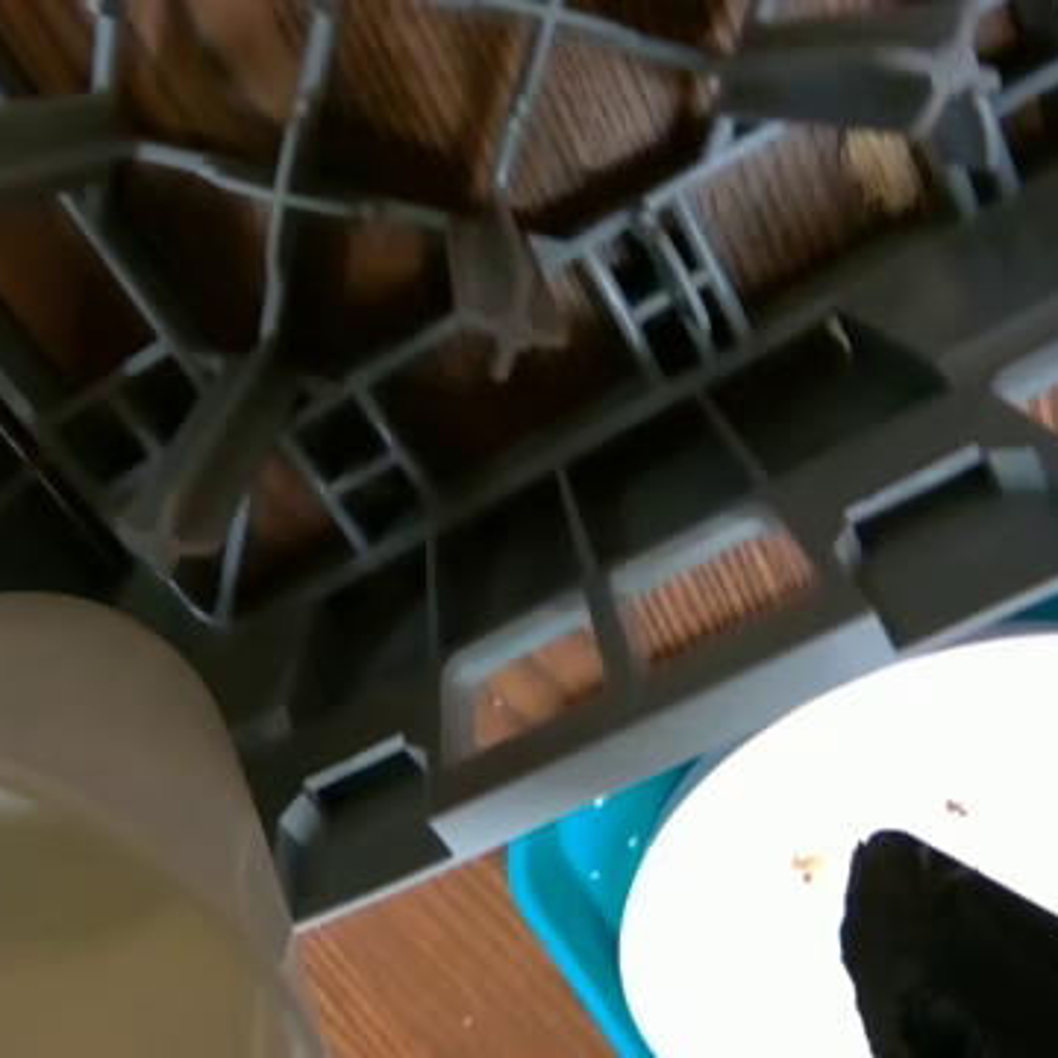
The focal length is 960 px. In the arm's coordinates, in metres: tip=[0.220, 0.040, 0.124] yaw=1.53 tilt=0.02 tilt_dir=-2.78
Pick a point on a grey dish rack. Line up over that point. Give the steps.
Grey dish rack: pixel (947, 512)
Where the gripper would land: (419, 452)
Error right in the picture: about 0.074 m
Error up in the picture: about 0.018 m, after correcting for the viewing angle (in raw pixels, the point is below the landing spot)
Picture right, in the arm's axes = (cos(yaw), sin(yaw)) = (cos(1.53), sin(1.53)) = (0.041, 0.999)
Picture up, in the arm's axes = (-sin(yaw), cos(yaw)) = (-0.999, 0.041)
Move = error right * picture right + error up * picture up = 0.074 * (0.041, 0.999) + 0.018 * (-0.999, 0.041) = (-0.015, 0.075) m
New position = tip + move = (0.220, 0.040) + (-0.015, 0.075) = (0.205, 0.115) m
Distance to move = sqrt((-0.015)^2 + 0.075^2) = 0.076 m
Lined up before moving (within 0.02 m)? 0.076 >= 0.02, so no
